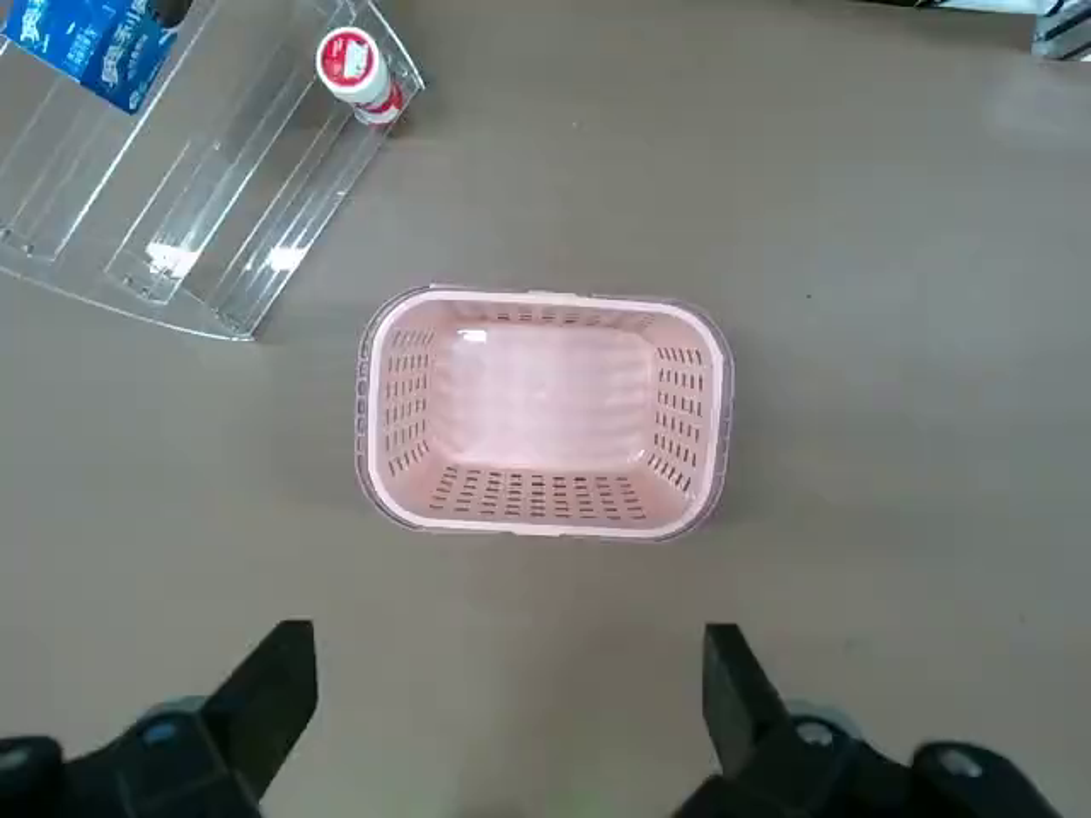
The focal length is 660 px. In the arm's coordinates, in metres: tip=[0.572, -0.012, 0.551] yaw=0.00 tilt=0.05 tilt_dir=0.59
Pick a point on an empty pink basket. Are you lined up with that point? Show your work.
Empty pink basket: pixel (546, 524)
Going straight down, the gripper lands at: (526, 416)
Offset right in the picture ~ 0.016 m
Offset up in the picture ~ -0.076 m
Picture right, in the arm's axes = (cos(yaw), sin(yaw)) = (cos(0.00), sin(0.00)) = (1.000, 0.000)
Picture up, in the arm's axes = (-sin(yaw), cos(yaw)) = (0.000, 1.000)
Move = offset right * picture right + offset up * picture up = 0.016 * (1.000, 0.000) + (-0.076) * (0.000, 1.000) = (0.016, -0.076) m
New position = tip + move = (0.572, -0.012) + (0.016, -0.076) = (0.588, -0.088) m
Length of the move = sqrt(0.016**2 + (-0.076)**2) = 0.078 m
Lined up (within 0.02 m)? 0.078 >= 0.02, so no
